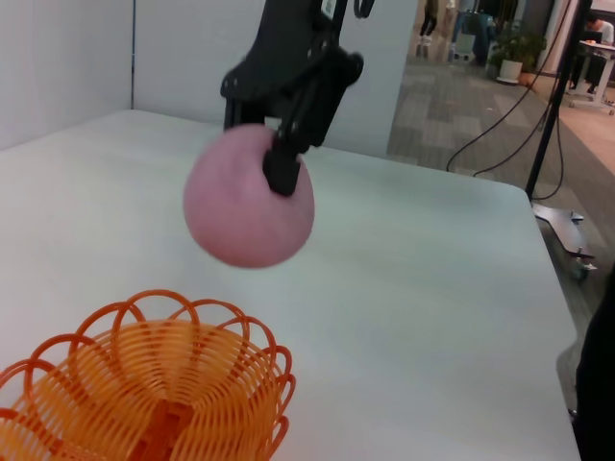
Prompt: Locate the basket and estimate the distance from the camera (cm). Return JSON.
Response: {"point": [155, 385], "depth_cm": 30.0}

